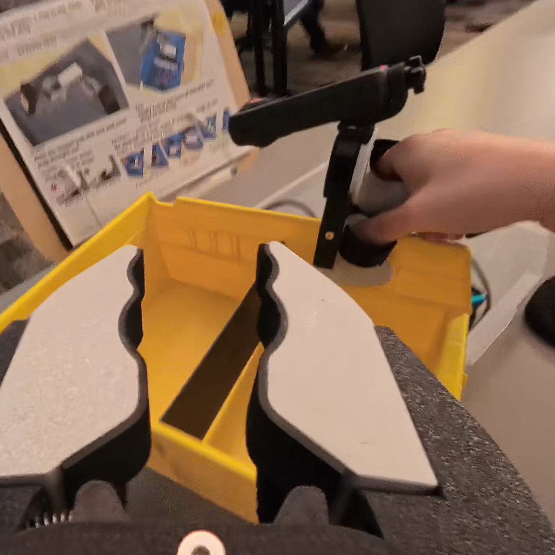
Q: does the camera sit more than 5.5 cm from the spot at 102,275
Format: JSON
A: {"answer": true}
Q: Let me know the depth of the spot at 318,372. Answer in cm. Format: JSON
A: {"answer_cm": 8.3}
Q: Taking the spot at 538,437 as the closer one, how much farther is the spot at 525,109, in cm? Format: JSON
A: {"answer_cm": 55.4}
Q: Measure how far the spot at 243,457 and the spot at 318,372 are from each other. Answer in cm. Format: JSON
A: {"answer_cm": 23.9}
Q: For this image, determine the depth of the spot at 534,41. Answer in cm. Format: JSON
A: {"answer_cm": 128.2}
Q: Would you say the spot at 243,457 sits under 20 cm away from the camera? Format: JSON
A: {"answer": false}
